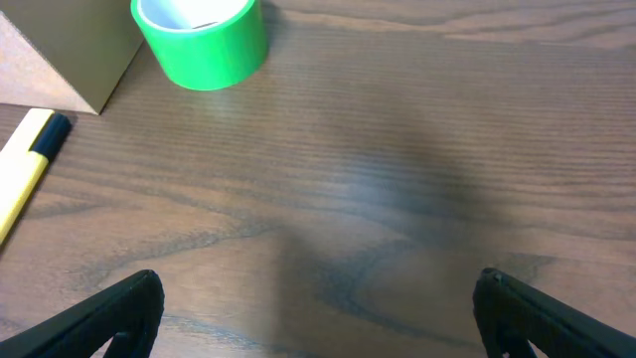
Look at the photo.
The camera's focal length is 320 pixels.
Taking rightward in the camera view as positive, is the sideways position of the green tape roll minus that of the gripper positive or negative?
negative
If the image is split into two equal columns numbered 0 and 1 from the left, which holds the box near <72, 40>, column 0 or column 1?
column 0
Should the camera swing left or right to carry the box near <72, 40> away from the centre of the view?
right
